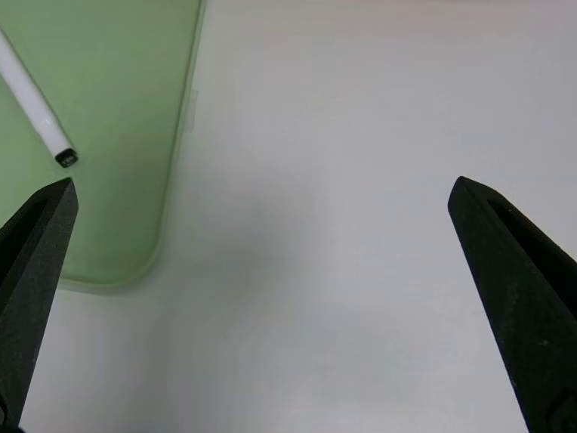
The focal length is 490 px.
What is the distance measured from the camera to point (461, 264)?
0.304 m

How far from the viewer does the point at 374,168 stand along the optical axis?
0.317 meters

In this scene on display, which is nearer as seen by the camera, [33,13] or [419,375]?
[419,375]

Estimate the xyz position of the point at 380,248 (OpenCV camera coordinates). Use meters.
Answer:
(0.053, 0.019, 0.304)

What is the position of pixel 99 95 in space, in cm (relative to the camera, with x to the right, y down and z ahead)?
(-12.9, -8.2, 31.9)

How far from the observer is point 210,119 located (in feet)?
1.049

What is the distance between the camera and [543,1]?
355 mm

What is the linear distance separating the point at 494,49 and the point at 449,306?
0.174 meters

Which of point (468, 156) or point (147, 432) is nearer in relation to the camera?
point (147, 432)

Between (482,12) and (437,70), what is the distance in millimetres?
55

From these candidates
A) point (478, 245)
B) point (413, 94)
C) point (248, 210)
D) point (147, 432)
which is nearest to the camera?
point (478, 245)

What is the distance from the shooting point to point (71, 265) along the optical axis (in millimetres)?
289

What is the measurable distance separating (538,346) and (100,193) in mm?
270

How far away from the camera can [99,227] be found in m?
0.296

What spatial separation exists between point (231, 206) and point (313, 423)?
134mm

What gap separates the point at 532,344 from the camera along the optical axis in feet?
0.299

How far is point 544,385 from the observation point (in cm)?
8.7

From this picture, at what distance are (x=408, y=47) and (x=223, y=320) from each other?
21.6 cm

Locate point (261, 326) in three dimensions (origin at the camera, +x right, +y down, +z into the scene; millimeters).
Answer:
(-16, 64, 287)

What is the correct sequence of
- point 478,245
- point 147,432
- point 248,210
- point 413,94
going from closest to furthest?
1. point 478,245
2. point 147,432
3. point 248,210
4. point 413,94

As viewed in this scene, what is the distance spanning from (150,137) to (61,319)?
0.127 m

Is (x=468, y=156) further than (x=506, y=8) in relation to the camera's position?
No

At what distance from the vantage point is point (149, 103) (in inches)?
12.56
